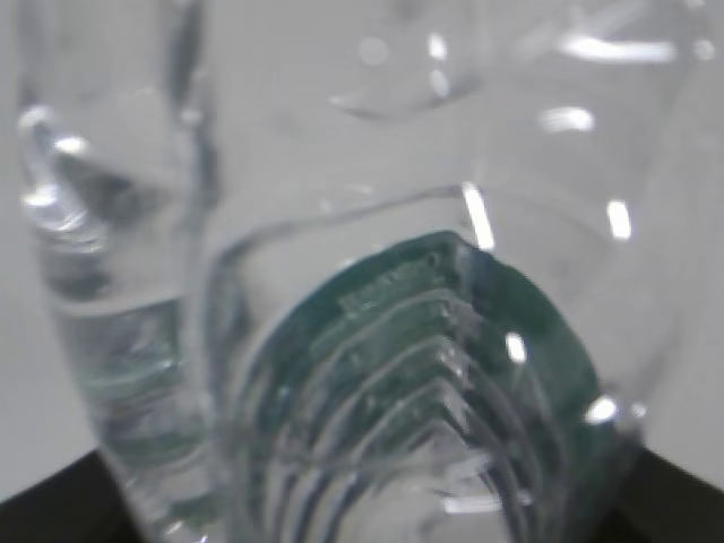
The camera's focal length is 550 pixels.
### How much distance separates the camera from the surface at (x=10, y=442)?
About 24.6 centimeters from the camera.

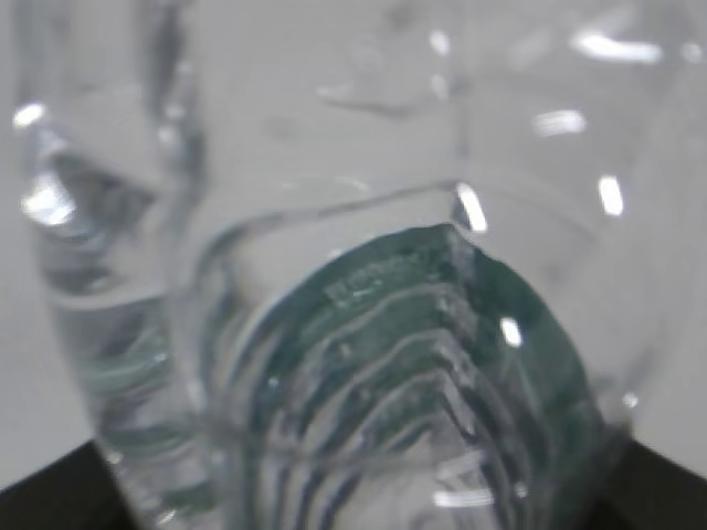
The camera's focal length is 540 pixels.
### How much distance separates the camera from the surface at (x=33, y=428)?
About 25.0 centimeters from the camera.

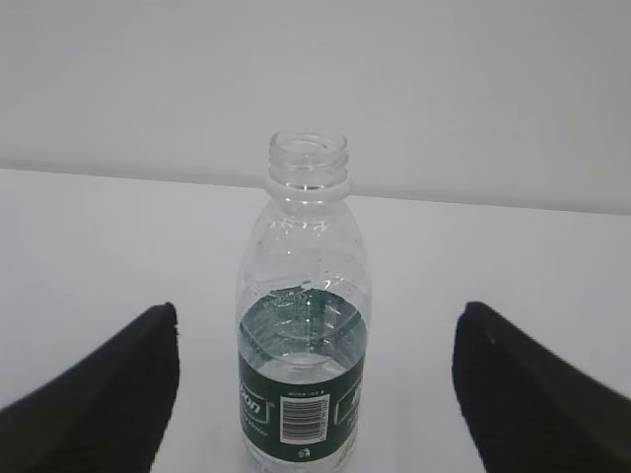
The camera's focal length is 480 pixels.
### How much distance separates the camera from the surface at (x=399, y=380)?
About 30.2 centimeters from the camera.

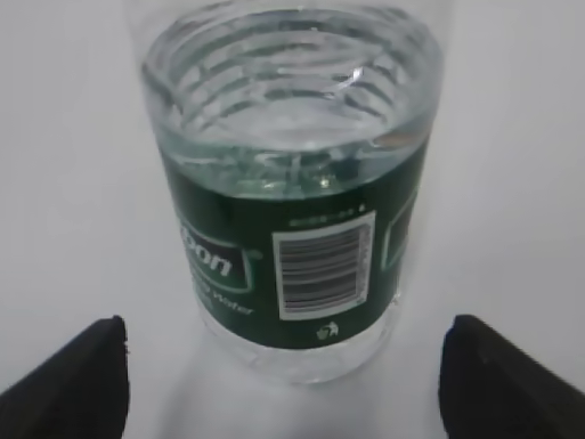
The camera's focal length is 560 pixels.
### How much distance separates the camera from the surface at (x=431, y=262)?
About 19.0 centimeters from the camera.

